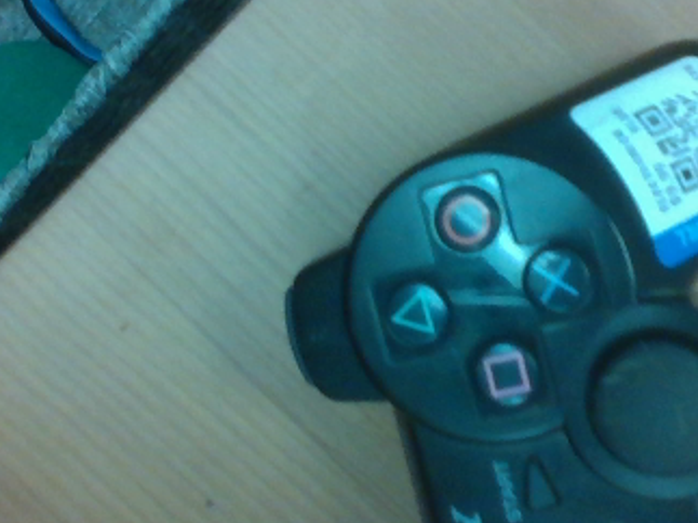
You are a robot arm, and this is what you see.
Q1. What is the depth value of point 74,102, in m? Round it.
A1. Around 0.36 metres

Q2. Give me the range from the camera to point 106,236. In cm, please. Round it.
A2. Around 25 centimetres

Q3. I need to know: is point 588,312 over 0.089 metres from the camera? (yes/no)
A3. Yes

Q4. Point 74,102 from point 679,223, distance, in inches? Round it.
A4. Around 8 inches

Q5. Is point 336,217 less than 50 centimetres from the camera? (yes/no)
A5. Yes

